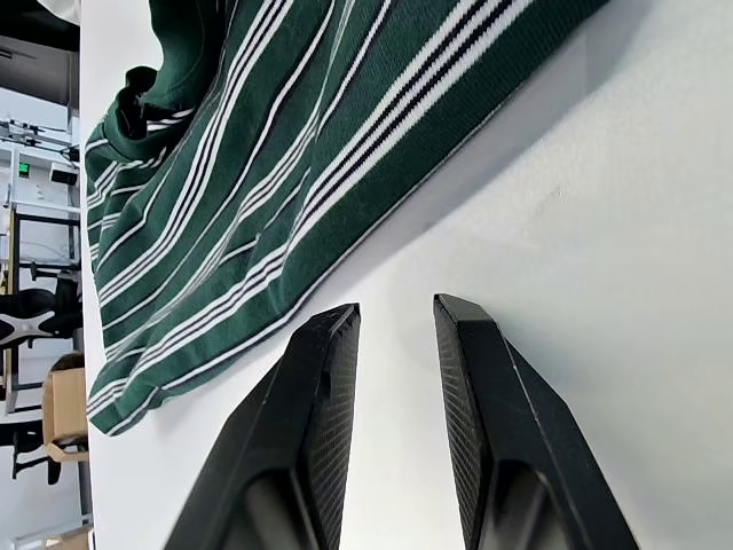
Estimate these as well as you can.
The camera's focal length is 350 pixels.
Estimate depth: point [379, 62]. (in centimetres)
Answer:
The camera is 9.3 centimetres from point [379, 62].
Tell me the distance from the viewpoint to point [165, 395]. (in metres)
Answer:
Its depth is about 0.230 metres.
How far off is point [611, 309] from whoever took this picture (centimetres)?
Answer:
Roughly 8.1 centimetres from the viewpoint.
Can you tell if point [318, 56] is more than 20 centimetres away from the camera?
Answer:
No
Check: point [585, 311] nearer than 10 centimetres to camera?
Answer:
Yes
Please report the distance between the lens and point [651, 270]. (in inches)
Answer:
Estimated at 3.0 inches.
